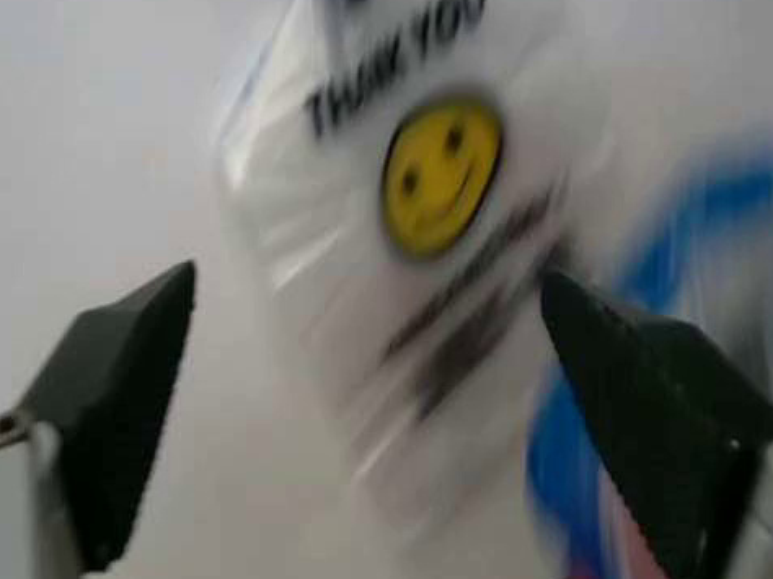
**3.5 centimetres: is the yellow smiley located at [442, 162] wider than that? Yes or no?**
Yes.

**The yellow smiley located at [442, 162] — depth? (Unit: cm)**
About 40.5 centimetres.

